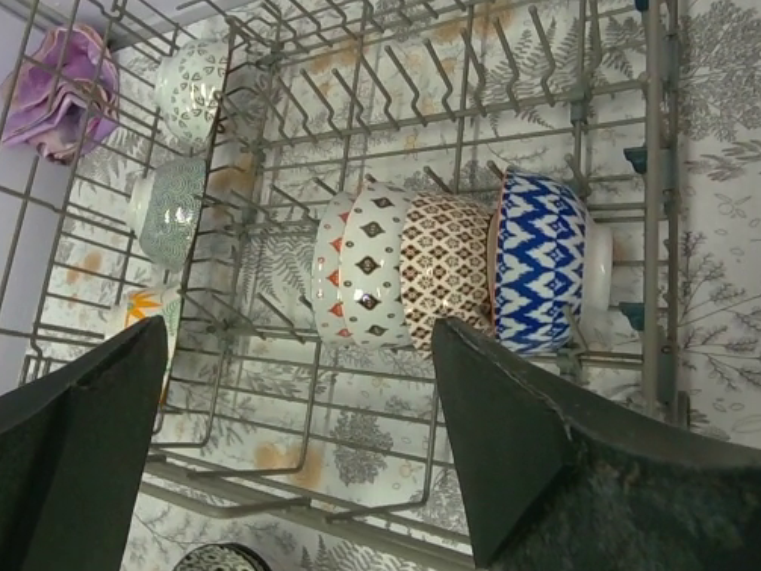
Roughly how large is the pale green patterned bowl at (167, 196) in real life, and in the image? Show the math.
Actual size ≈ 9.7 cm
Edge pixels: (155, 262), (174, 161)
Size in the image = √((174 − 155)² + (262 − 161)²) = 103 px
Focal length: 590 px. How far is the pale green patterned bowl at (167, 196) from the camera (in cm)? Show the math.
Distance from the camera = focal length × actual size / size in the image = 590 × 9.7 / 103 = 55.6 cm
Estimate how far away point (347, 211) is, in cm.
38.4
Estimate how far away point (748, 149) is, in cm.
37.8
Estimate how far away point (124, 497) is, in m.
0.115
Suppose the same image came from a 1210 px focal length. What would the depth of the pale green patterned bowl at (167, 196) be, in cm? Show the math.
Distance from the camera = focal length × actual size / size in the image = 1210 × 9.7 / 103 = 114.0 cm
